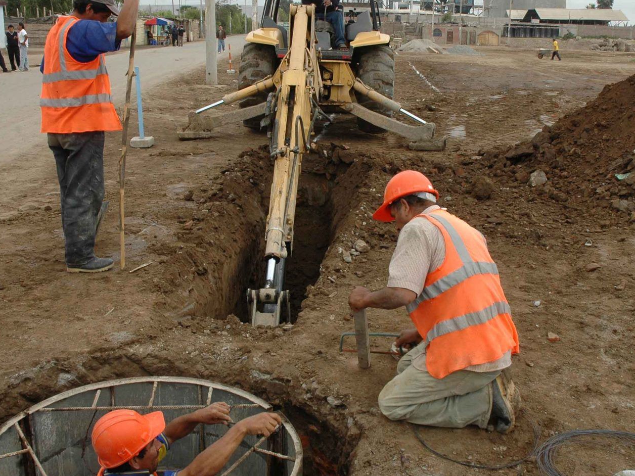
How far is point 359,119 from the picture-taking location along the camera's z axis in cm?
1064

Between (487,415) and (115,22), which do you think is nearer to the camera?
(487,415)

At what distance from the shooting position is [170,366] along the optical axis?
14.1ft

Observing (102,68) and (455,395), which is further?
(102,68)

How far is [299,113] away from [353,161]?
2.75 meters

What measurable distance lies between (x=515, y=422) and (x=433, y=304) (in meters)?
0.82

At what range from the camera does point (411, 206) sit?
354cm

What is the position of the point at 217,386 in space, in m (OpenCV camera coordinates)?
(-0.60, 0.89, 4.05)

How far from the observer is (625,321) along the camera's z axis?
469 cm

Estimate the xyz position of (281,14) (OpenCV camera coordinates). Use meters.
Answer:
(-0.83, -5.17, 15.70)

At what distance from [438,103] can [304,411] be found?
453 inches

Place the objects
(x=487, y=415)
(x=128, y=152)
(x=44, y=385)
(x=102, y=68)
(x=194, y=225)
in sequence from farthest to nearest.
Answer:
(x=128, y=152), (x=194, y=225), (x=102, y=68), (x=44, y=385), (x=487, y=415)

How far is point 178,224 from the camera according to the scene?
6.41 meters

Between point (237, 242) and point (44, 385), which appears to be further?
point (237, 242)

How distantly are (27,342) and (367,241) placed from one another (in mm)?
3028

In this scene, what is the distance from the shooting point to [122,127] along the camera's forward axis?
5.66m

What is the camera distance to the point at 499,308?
3.45 meters

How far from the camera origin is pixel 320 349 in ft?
14.3

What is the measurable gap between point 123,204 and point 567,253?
3.91 meters

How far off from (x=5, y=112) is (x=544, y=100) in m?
11.0

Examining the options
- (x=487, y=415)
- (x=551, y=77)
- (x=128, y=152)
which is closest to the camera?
(x=487, y=415)

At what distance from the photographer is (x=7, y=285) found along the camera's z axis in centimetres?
509

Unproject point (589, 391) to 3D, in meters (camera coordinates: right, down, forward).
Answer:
(1.59, 0.90, 3.85)
